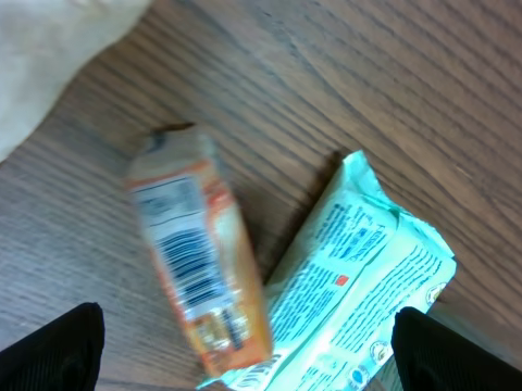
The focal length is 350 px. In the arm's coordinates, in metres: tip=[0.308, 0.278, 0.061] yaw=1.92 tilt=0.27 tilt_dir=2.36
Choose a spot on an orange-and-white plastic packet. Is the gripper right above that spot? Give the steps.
Orange-and-white plastic packet: pixel (190, 221)
Spot straight below the gripper: (242, 301)
Offset right in the image ≈ -0.013 m
Offset up in the image ≈ 0.027 m
Image right, in the arm's axes = (cos(yaw), sin(yaw)) = (cos(1.92), sin(1.92)) = (-0.342, 0.940)
Image up, in the arm's axes = (-sin(yaw), cos(yaw)) = (-0.940, -0.342)
Move = offset right · image right + offset up · image up = -0.013 · (-0.342, 0.940) + 0.027 · (-0.940, -0.342) = (-0.021, -0.021) m
Goal = tip + move = (0.308, 0.278) + (-0.021, -0.021) = (0.287, 0.257) m
Length of the move = √((-0.021)² + (-0.021)²) = 0.030 m
Lined up (within 0.02 m)? 0.030 ≥ 0.02, so no
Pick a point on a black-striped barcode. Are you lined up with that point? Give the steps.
Black-striped barcode: pixel (187, 251)
Spot straight below the gripper: (242, 301)
Offset right in the image ≈ -0.015 m
Offset up in the image ≈ 0.018 m
Image right, in the arm's axes = (cos(yaw), sin(yaw)) = (cos(1.92), sin(1.92)) = (-0.342, 0.940)
Image up, in the arm's axes = (-sin(yaw), cos(yaw)) = (-0.940, -0.342)
Move = offset right · image right + offset up · image up = -0.015 · (-0.342, 0.940) + 0.018 · (-0.940, -0.342) = (-0.012, -0.020) m
Goal = tip + move = (0.308, 0.278) + (-0.012, -0.020) = (0.296, 0.258) m
Length of the move = √((-0.012)² + (-0.020)²) = 0.023 m
Lined up (within 0.02 m)? 0.023 ≥ 0.02, so no
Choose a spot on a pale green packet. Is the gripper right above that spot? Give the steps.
Pale green packet: pixel (367, 266)
Spot straight below the gripper: (242, 301)
Offset right in the image ≈ 0.060 m
Offset up in the image ≈ -0.012 m (measured parallel to the ground, though from here the point appears above the landing spot)
Image right, in the arm's axes = (cos(yaw), sin(yaw)) = (cos(1.92), sin(1.92)) = (-0.342, 0.940)
Image up, in the arm's axes = (-sin(yaw), cos(yaw)) = (-0.940, -0.342)
Move = offset right · image right + offset up · image up = 0.060 · (-0.342, 0.940) + (-0.012) · (-0.940, -0.342) = (-0.009, 0.061) m
Goal = tip + move = (0.308, 0.278) + (-0.009, 0.061) = (0.299, 0.339) m
Length of the move = √((-0.009)² + 0.061²) = 0.062 m
Lined up (within 0.02 m)? 0.062 ≥ 0.02, so no
